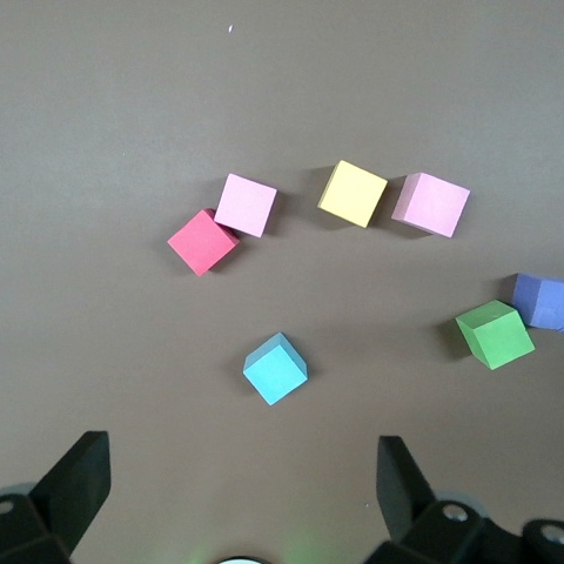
Input: 9 centimetres of clearance, enough for the green block at (x=495, y=331)? Reply YES or NO.
Output: YES
Input: The pink block at (x=202, y=241) width? Reply in plain English.
Output: Something like 6.2 centimetres.
Input: check: width of the yellow block at (x=354, y=190) < 15 centimetres? Reply YES or NO.
Output: YES
